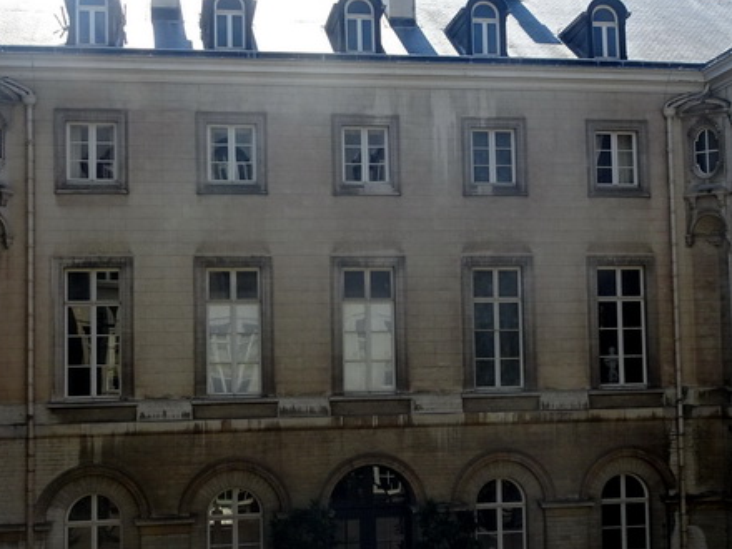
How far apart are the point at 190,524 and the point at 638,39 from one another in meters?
14.0

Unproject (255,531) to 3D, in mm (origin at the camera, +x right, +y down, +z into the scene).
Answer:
(-2070, 4830, 23062)

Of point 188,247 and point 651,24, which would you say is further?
point 651,24

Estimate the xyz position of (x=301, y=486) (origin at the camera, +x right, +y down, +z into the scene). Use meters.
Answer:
(-1.19, 3.98, 23.01)

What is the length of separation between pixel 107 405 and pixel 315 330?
4076mm

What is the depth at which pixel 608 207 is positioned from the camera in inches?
960

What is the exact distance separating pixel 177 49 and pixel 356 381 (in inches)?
284

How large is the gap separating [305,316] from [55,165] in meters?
5.42

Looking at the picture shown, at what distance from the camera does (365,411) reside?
2331 cm

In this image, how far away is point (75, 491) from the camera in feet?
74.1

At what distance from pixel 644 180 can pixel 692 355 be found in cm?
363

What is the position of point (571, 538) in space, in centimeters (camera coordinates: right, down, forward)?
(402, 515, 2374)

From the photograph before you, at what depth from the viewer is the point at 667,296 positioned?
2432cm

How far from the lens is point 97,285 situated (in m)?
23.0

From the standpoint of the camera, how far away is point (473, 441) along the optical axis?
23.6 meters

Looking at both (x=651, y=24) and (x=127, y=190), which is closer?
(x=127, y=190)

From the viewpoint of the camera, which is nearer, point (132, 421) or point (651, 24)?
point (132, 421)

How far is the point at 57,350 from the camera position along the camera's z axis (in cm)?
2276

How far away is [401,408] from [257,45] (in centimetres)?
765

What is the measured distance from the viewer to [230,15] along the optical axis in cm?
2401

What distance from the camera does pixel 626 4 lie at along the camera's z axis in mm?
28470
